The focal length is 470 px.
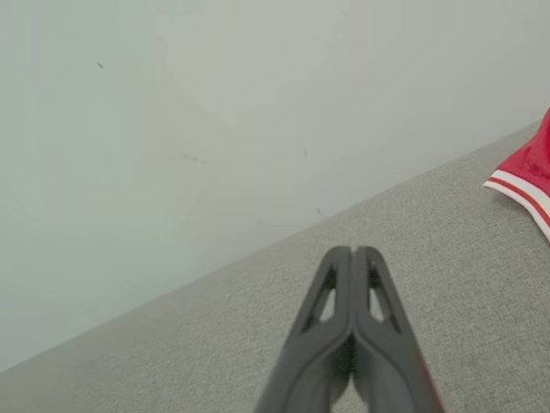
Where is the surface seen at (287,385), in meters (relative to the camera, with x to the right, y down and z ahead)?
(0.002, 0.027, 0.070)

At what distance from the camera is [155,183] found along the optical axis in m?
0.779

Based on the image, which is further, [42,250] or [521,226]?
[42,250]

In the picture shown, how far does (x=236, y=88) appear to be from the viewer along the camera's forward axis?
0.701 metres

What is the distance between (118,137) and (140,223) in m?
0.141

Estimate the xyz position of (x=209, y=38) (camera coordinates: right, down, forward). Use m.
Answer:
(-0.087, -0.228, 0.679)

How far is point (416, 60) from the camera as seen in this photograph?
0.650 m

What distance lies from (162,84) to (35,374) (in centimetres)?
40.4

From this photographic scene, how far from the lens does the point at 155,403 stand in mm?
337

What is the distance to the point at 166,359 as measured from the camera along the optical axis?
0.388 meters

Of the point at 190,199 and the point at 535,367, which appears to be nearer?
the point at 535,367

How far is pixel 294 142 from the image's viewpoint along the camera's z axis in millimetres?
722

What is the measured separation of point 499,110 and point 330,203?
29.2 cm

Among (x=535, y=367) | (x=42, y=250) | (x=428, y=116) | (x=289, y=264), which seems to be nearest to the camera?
(x=535, y=367)

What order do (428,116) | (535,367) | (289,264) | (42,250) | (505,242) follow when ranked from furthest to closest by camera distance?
(42,250) → (428,116) → (289,264) → (505,242) → (535,367)

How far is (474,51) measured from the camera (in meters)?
0.633

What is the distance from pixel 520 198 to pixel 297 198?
0.496 metres

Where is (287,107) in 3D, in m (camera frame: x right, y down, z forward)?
(0.018, -0.145, 0.701)

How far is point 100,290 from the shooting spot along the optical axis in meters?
0.876

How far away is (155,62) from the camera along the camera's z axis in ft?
2.307

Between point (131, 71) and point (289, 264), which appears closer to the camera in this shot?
point (289, 264)

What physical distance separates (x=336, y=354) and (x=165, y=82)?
68.6 centimetres

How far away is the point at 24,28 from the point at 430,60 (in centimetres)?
55.7
